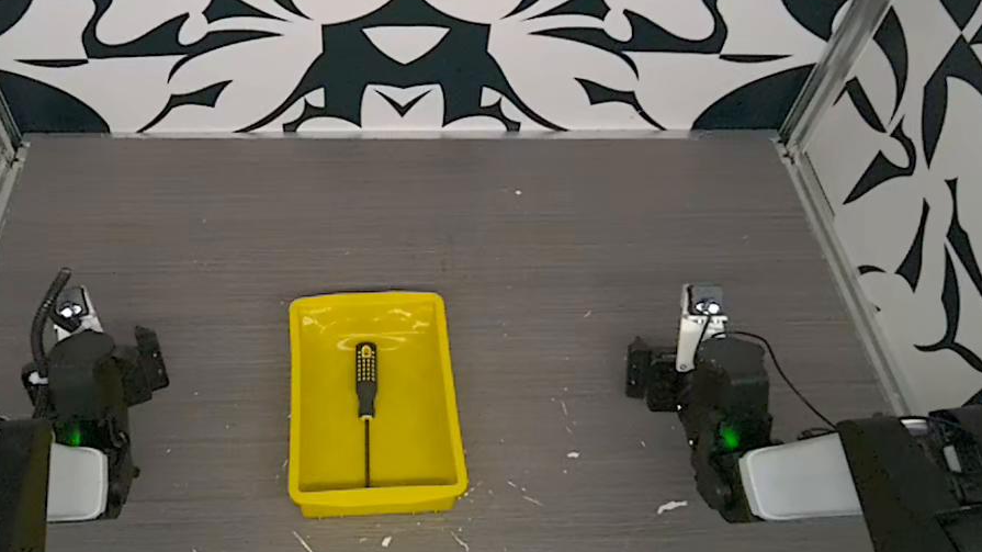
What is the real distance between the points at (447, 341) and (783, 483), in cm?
37.6
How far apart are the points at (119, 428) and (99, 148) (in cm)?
60.6
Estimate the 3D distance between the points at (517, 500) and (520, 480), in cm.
2.4
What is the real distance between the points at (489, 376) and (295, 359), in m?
0.239
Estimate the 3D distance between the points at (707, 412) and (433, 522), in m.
0.302
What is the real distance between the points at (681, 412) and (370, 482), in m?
0.332
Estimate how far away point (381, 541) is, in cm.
86.5
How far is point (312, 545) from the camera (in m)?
0.860
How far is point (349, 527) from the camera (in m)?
0.875
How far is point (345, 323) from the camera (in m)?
1.029
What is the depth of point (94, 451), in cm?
69.2
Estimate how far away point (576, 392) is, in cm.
97.5
